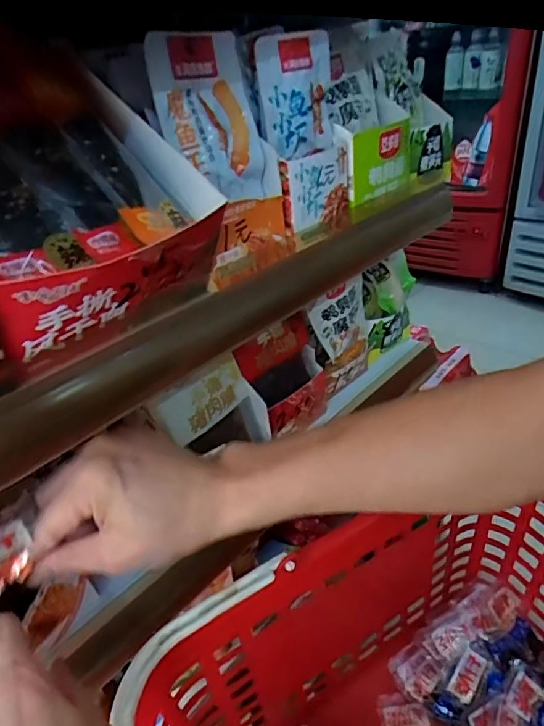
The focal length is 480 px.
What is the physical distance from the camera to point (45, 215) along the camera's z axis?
0.25 m

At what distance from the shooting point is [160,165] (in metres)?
0.30

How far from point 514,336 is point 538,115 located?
4.051 ft

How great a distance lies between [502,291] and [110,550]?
7.043 ft

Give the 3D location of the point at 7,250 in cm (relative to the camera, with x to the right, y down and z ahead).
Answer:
(-12.6, -5.3, 23.0)

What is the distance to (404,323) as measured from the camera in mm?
626

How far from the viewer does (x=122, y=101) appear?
0.29 metres

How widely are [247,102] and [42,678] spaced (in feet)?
1.19

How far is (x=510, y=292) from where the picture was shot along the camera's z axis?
2.03 m

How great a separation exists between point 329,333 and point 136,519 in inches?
11.72

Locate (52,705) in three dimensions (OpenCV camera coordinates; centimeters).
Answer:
(-10.7, 16.6, 23.5)

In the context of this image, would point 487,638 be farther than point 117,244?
Yes

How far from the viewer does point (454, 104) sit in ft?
5.55

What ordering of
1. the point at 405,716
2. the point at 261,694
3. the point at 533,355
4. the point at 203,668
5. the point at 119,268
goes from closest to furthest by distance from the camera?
the point at 119,268 < the point at 203,668 < the point at 261,694 < the point at 405,716 < the point at 533,355

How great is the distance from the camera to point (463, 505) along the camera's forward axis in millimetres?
300

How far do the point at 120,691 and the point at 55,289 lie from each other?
0.934 ft

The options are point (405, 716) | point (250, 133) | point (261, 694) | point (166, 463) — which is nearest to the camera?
point (166, 463)

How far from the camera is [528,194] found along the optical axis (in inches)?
73.79

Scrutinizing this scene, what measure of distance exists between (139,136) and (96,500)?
0.22 m

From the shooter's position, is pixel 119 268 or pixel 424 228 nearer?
pixel 119 268

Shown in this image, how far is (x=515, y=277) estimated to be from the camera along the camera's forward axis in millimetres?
1948

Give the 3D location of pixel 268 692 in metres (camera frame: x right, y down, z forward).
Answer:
(-0.003, 0.312, 0.457)

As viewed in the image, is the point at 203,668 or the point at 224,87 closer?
the point at 224,87
